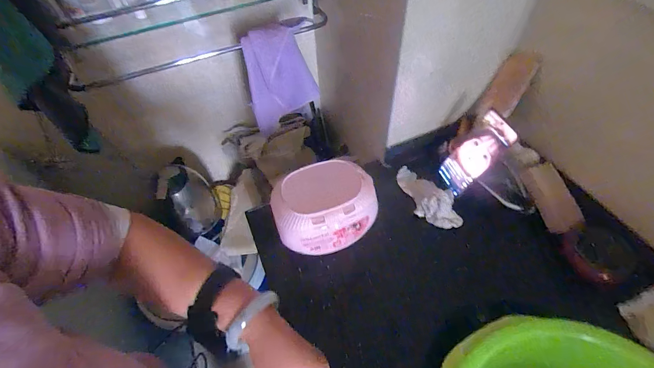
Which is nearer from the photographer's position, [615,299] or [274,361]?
[274,361]

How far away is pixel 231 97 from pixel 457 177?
556mm

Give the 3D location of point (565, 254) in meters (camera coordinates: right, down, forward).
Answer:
(0.394, 0.117, 0.510)

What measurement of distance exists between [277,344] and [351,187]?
0.240 meters

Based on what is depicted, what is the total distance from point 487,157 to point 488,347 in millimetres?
309

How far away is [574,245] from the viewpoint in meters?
0.507

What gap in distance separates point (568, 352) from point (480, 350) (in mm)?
120

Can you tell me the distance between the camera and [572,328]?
0.439 metres

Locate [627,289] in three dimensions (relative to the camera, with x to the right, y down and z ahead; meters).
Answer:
(0.436, 0.153, 0.449)

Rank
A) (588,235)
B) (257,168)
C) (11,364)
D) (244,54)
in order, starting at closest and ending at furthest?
(11,364) < (588,235) < (244,54) < (257,168)

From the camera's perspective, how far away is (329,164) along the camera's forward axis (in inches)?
19.89

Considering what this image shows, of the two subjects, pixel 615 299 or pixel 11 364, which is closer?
pixel 11 364

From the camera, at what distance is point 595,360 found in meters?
0.419

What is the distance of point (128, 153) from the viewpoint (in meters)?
0.741

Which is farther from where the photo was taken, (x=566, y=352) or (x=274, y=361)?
(x=566, y=352)

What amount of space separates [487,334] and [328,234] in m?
0.269

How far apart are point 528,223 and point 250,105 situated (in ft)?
2.172

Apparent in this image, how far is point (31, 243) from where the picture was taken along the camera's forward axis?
230 mm

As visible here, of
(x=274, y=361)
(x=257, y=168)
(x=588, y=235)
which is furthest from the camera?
(x=257, y=168)

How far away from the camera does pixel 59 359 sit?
20.8 cm

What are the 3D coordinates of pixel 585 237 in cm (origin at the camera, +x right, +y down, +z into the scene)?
(41.7, 8.7, 50.0)

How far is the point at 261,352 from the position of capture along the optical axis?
0.313 m

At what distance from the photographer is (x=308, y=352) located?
1.071 ft
